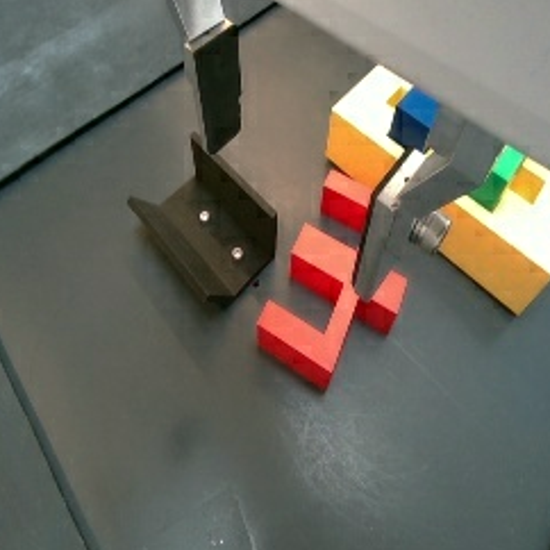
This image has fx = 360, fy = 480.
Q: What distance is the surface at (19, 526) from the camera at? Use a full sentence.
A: From the lens, the surface at (19, 526) is about 230 millimetres away.
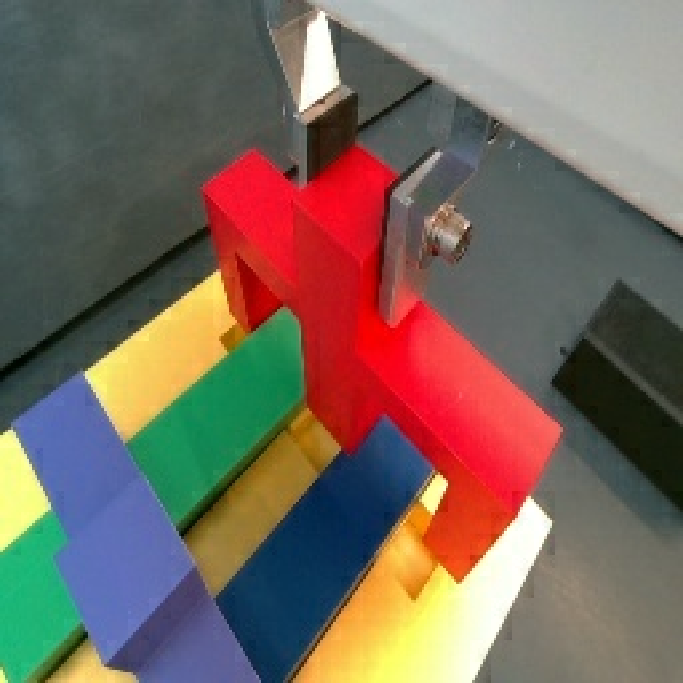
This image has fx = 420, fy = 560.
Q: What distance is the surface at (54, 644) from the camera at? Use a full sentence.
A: From the lens, the surface at (54, 644) is about 159 millimetres away.
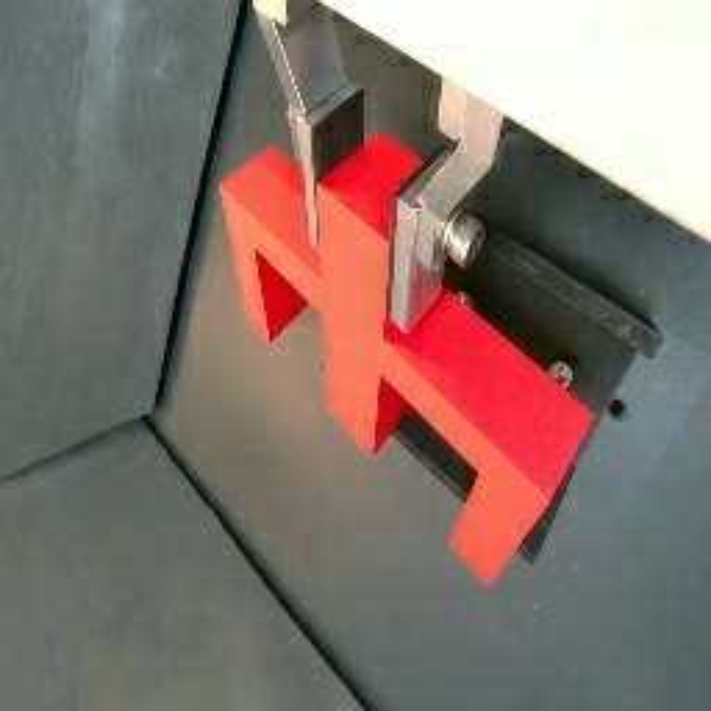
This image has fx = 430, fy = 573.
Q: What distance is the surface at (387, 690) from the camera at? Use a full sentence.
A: From the lens, the surface at (387, 690) is about 275 millimetres away.
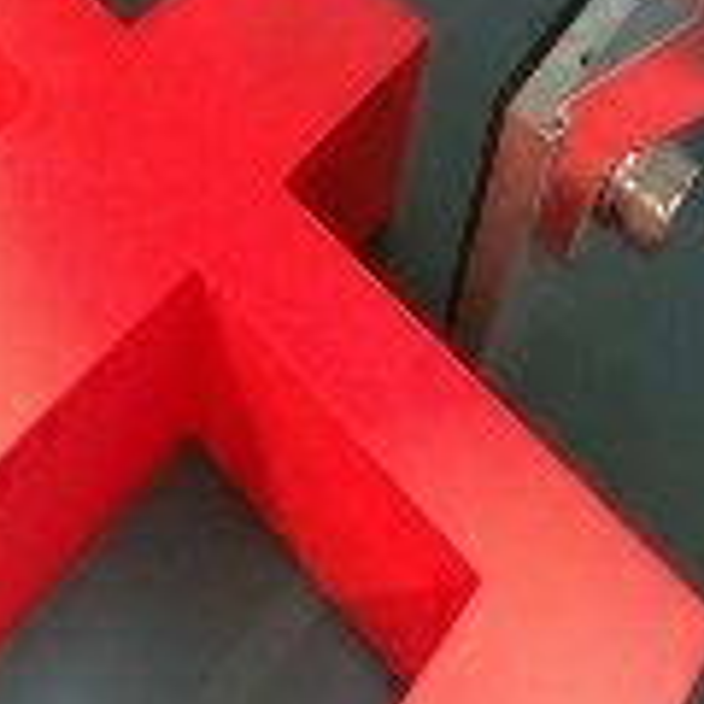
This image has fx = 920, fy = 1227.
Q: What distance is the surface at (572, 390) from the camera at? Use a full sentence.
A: From the lens, the surface at (572, 390) is about 149 millimetres away.
